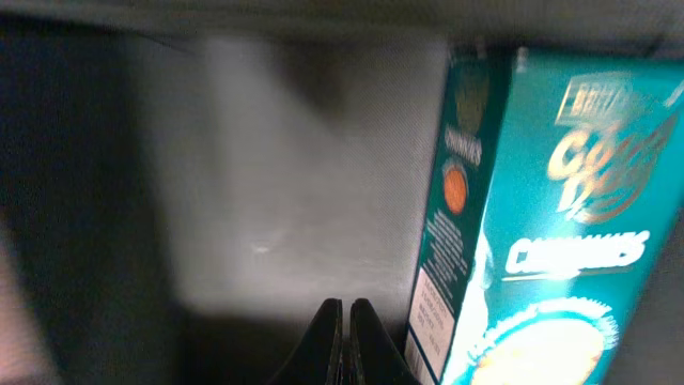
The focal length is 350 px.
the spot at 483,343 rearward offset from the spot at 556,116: 29 millimeters
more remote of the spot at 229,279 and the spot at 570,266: the spot at 229,279
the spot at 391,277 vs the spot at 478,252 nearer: the spot at 478,252
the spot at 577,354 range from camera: 136 millimeters
